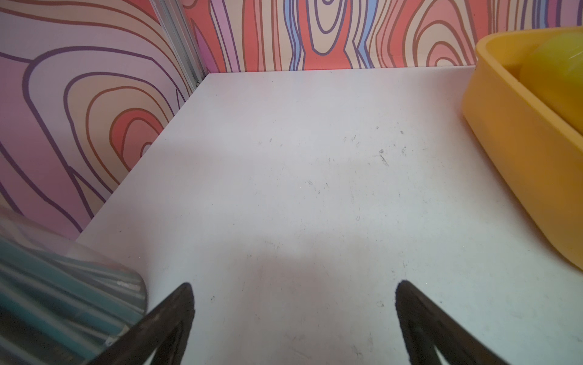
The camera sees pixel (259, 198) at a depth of 21.0 centimeters.
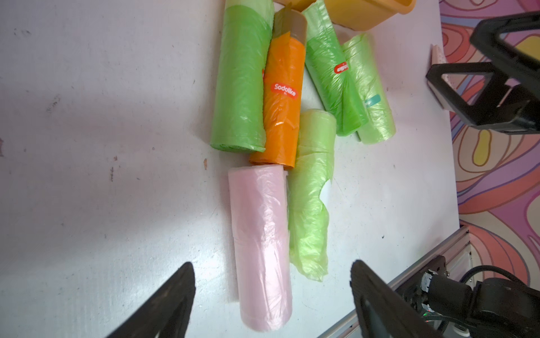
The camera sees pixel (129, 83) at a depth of 15.0 centimeters.
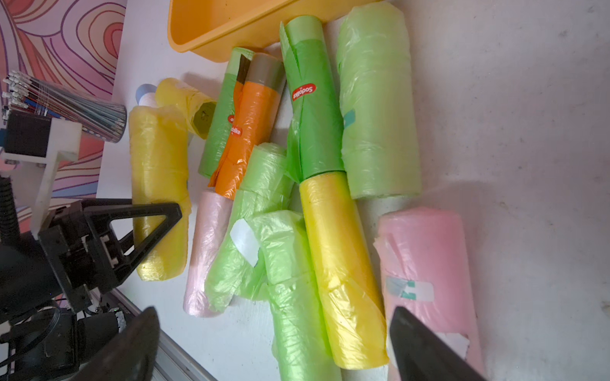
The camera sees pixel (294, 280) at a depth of 22.2 centimeters.
